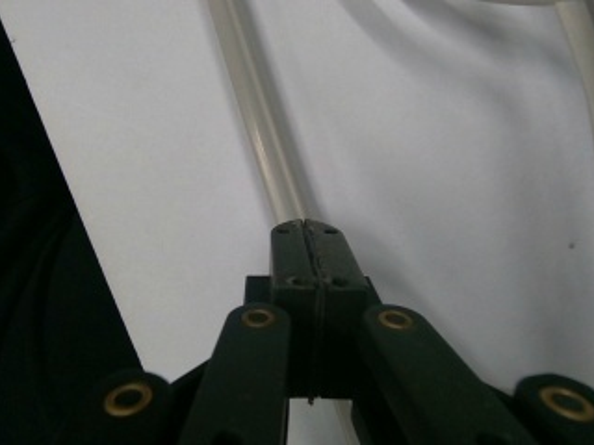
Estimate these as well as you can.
### How far off is the spot at pixel x=377, y=210 from whoever took this picture in centimetres? Just the number.
12.4

### depth from camera for the spot at pixel x=505, y=253
I need it in centimetres. Just the number.
11.5

### distance camera the spot at pixel x=173, y=369
I need it in centimetres. Just the number.
11.8

### What's the distance from my viewpoint to the spot at pixel x=218, y=212 in centimetres? Just the number.
13.1

### How far does the spot at pixel x=335, y=221 lie from the point of view of this shot in centimetres? Just the number.
12.5

